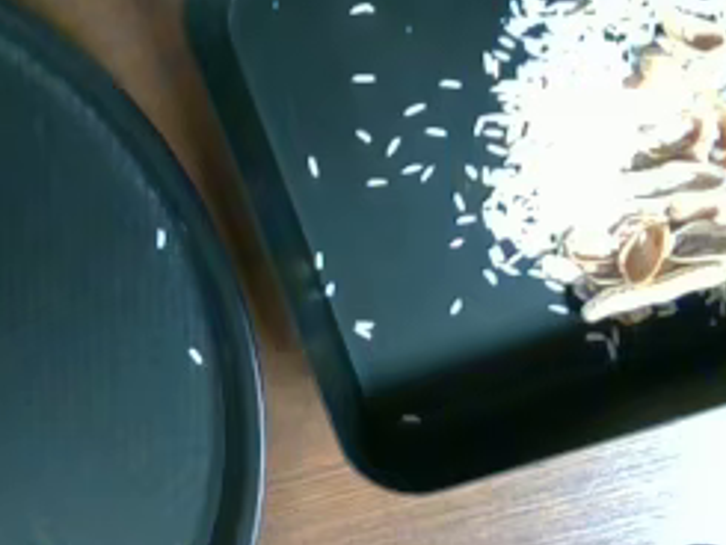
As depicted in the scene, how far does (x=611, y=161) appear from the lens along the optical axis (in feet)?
1.097

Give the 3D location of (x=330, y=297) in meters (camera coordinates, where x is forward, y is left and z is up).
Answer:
(0.343, 0.013, -0.009)

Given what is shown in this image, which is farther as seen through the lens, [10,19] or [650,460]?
[650,460]

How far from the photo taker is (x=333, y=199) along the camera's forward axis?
33.7 centimetres

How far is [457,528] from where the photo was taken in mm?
361

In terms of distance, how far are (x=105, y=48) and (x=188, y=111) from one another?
37 millimetres

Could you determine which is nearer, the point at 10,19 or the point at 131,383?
the point at 10,19

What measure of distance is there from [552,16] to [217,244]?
133 mm

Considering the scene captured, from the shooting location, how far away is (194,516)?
35.1 centimetres

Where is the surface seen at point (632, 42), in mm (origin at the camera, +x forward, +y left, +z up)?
(328, -86, 75)

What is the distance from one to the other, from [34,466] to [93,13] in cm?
16.8

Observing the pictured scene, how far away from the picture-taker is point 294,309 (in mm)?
333

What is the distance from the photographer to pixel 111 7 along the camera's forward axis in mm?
323

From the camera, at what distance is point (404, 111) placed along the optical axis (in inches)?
13.04

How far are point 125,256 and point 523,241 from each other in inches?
5.41

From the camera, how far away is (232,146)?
331 mm

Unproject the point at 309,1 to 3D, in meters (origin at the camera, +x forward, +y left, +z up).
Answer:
(0.323, 0.019, 0.092)

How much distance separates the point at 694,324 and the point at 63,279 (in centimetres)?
21.8

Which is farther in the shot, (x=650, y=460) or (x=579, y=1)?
(x=650, y=460)

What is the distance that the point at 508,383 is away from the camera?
0.350 meters

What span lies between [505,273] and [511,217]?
2.0 centimetres
